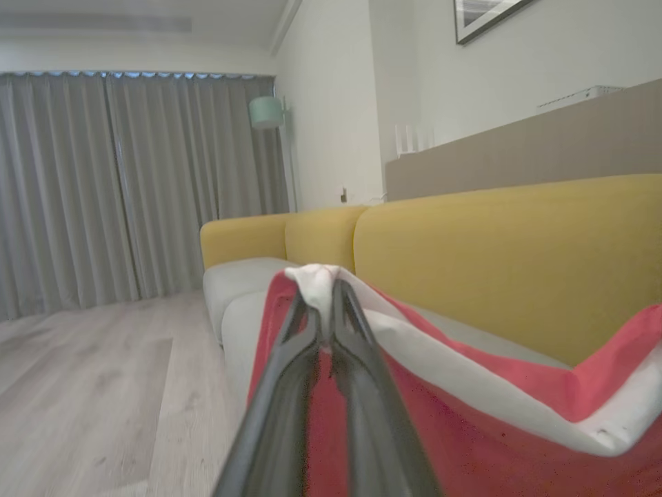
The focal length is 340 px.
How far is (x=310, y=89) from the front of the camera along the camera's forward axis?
8.567ft

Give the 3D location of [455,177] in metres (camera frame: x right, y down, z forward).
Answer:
(0.489, -0.280, 1.344)

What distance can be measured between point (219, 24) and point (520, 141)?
9.497ft

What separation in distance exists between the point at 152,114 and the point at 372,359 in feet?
11.972

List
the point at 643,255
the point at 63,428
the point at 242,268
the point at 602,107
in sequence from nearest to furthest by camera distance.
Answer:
the point at 643,255, the point at 602,107, the point at 63,428, the point at 242,268

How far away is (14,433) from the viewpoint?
109.4cm

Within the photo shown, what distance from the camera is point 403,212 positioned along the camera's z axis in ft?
3.956

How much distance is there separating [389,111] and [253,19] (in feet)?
6.317

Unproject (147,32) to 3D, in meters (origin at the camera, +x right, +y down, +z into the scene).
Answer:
(-1.587, -1.873, 2.890)

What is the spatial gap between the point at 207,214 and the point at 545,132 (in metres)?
2.968

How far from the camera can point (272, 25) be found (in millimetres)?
3011

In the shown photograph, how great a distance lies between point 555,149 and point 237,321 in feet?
3.627

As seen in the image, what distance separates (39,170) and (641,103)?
3.790 meters

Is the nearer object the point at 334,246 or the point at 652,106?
the point at 652,106

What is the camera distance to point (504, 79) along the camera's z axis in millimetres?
1402

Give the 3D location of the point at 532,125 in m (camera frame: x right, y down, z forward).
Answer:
(0.607, -0.369, 1.026)

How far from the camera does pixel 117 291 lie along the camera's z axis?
304.4cm

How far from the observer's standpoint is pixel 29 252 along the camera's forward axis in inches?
109.55

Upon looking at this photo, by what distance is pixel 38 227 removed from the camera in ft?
9.160

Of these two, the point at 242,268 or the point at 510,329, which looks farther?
the point at 242,268

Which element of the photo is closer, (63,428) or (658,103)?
(658,103)

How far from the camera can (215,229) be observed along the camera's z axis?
8.273 feet

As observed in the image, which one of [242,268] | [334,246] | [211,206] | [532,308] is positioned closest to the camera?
[532,308]
